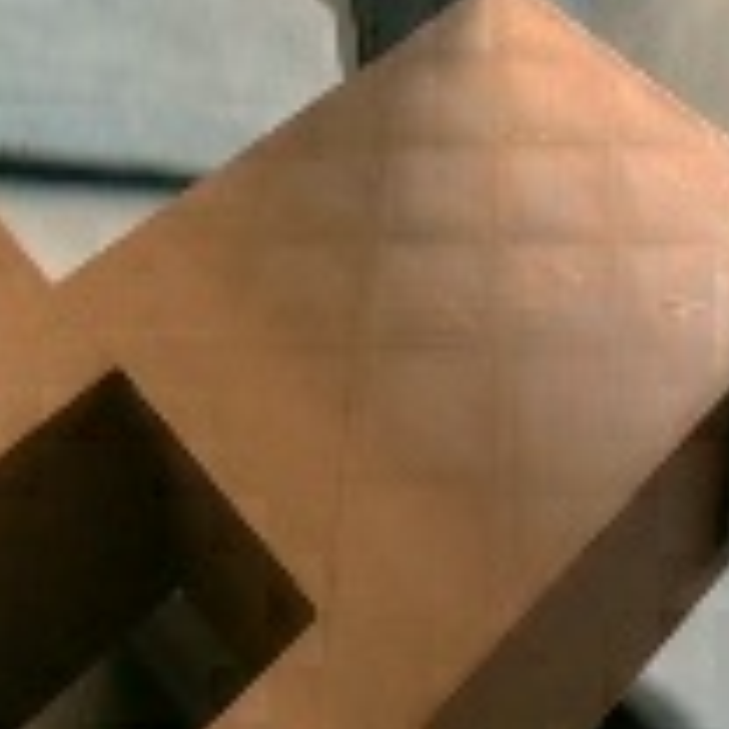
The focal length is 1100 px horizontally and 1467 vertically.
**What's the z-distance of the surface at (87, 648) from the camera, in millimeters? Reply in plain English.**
From the viewpoint of this photo, the surface at (87, 648) is 126 millimeters away.

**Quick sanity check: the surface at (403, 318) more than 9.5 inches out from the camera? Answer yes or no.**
No

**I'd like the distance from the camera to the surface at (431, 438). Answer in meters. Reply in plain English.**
In this image, the depth of the surface at (431, 438) is roughly 0.106 meters.

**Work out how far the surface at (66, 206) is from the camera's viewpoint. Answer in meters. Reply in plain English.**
The depth of the surface at (66, 206) is 0.329 meters.

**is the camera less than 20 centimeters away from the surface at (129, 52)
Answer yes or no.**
No

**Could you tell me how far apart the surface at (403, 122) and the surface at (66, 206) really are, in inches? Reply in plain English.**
From the surface at (403, 122) to the surface at (66, 206) it is 8.5 inches.

